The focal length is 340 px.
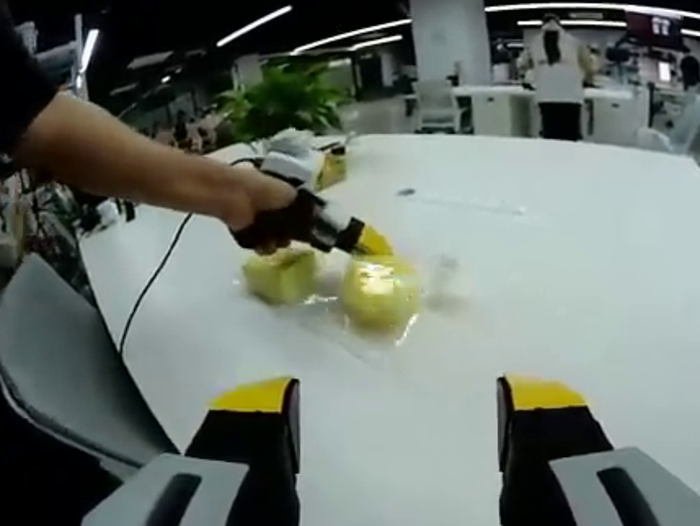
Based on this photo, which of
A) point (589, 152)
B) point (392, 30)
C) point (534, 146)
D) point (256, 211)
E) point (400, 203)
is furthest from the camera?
point (392, 30)

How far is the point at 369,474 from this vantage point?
22.0 cm

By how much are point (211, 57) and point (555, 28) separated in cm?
479.9

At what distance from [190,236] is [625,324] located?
2.630 feet

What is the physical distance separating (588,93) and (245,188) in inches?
115.17

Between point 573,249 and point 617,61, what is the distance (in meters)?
6.080

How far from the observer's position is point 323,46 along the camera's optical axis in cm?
470.9

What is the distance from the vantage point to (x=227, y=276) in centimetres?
52.9

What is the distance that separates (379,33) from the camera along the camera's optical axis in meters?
4.654

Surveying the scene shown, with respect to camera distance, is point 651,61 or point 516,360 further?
point 651,61

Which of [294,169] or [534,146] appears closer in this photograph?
[294,169]

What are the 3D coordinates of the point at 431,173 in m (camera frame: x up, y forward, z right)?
(0.210, 0.780, 0.191)

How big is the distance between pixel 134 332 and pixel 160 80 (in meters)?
5.533

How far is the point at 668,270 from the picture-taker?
0.300 meters

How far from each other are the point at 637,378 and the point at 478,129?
317.0 centimetres

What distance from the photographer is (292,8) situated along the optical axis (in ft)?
13.770

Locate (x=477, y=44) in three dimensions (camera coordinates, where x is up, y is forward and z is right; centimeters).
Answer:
(339.7, 433.8, 191.3)

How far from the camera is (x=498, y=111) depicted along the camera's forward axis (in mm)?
2709

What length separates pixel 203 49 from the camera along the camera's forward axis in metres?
4.322

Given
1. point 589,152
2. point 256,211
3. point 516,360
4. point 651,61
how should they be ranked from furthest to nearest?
point 651,61, point 589,152, point 256,211, point 516,360

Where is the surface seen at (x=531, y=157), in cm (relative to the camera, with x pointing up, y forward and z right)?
(27.2, 78.5, 47.1)

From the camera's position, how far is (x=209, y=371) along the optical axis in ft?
1.134

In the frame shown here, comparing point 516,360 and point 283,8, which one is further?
point 283,8
